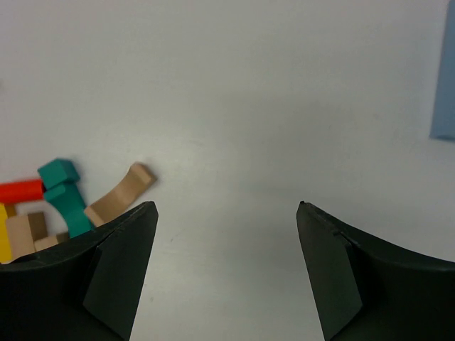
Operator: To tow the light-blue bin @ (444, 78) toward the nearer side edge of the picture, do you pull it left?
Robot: no
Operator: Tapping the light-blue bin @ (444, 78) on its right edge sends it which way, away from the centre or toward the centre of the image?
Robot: toward the centre
